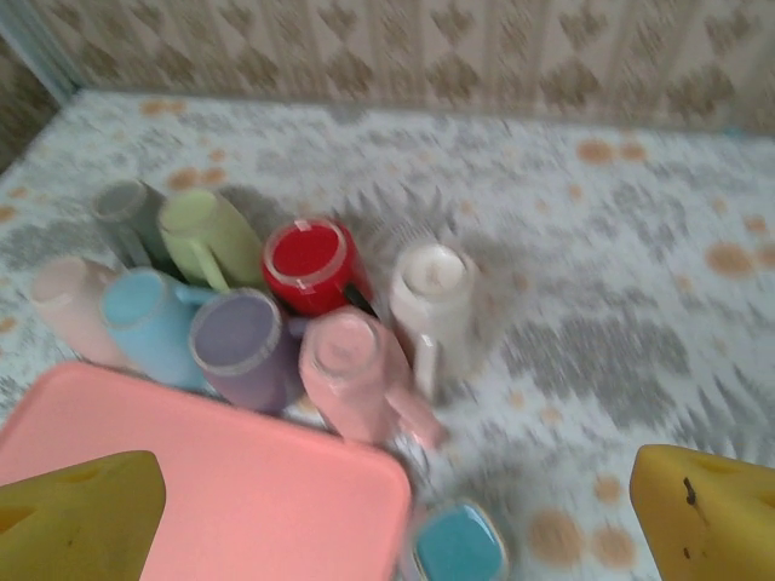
[request] Should an alarm that triggers when the blue mug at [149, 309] is left of the gripper in the camera view stay silent?
[reply] no
[request] After rotating the frame by 180°, which direction from the handle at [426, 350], left or right, would you look to find the blue mug?
[reply] right
